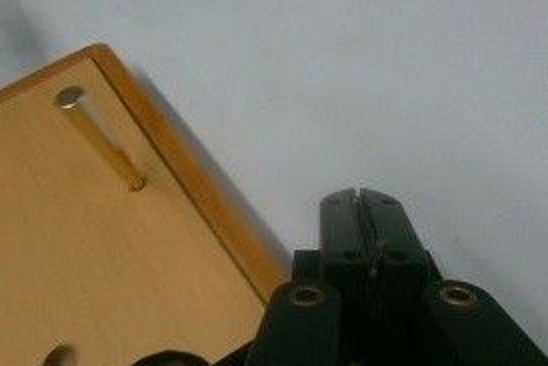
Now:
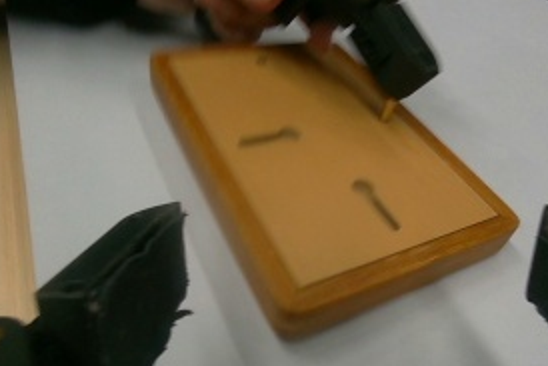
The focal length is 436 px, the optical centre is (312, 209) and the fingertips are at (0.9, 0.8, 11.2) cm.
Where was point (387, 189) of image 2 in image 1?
[96, 350]
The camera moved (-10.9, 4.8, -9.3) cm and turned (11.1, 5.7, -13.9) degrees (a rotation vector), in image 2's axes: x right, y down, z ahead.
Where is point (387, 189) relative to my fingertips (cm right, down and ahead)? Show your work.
In image 1: (96, 350)
Lens distortion: small
With the camera's turn undone = (96, 350) rotated by (-11.1, -5.7, 13.9) degrees = (-24, 390)
Disparity in x = -24 − 387 = -411 px
Pixels from centre = -24 − 312 = -336 px
Depth = (focal length × move right − pixels from centre × move ahead) ÷ disparity = (436 × (-10.9) − (-336) × (-9.3)) ÷ (-411) = (-4752.4 − 3124.8) ÷ (-411) = -7877.2 ÷ (-411) = 19.2 cm
Right of the camera = (x − centre x) × depth ÷ focal length = (387 − 312) × 19.2 ÷ 436 = 3.3 cm
Down from the camera = (y − centre y) × depth ÷ focal length = (189 − 209) × 19.2 ÷ 436 = -0.9 cm
From the fingertips = (right, down, depth) − fingertips = (3.3, -0.9, 19.2) − (0.9, 0.8, 11.2) = (2.4, -1.7, 8.0) cm
Between the fingers? no
